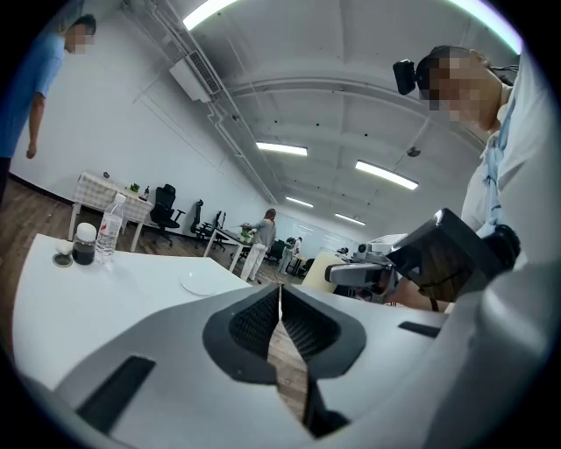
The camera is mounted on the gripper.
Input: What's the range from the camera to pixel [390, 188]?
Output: Pixel [390, 188] sits about 321cm away.
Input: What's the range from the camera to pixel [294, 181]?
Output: Pixel [294, 181] sits about 568cm away.
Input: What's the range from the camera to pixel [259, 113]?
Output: Pixel [259, 113] sits about 278cm away.
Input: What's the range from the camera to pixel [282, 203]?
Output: Pixel [282, 203] sits about 630cm away.
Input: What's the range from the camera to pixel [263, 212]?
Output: Pixel [263, 212] sits about 635cm away.
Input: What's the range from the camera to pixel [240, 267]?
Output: Pixel [240, 267] sits about 334cm away.
